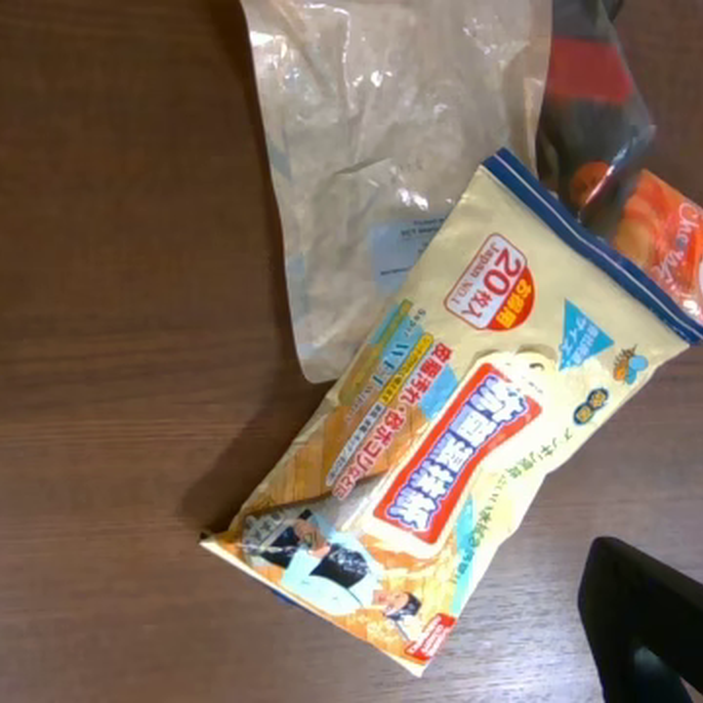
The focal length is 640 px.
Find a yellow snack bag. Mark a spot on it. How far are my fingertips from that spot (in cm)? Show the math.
Where the fingertips would meet: at (269, 577), depth ≈ 9.5 cm
Yellow snack bag: at (532, 329), depth ≈ 27.4 cm
Ahead = object depth - fingertip depth = 27.4 - 9.5 = 17.9 cm
Right of the fingertips ≈ 11.2 cm
Down from the fingertips ≈ -4.4 cm
Straight-line distance = sqrt(ahead^2 + right^2 + down^2) = sqrt(17.9^2 + 11.2^2 + (-4.4)^2) = 21.6 cm
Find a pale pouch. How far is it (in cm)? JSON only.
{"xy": [397, 79], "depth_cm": 28.6}
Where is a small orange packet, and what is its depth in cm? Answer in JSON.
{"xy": [670, 237], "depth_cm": 31.1}
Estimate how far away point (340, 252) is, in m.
0.295
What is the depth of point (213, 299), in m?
0.306
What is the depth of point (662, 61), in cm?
33.7
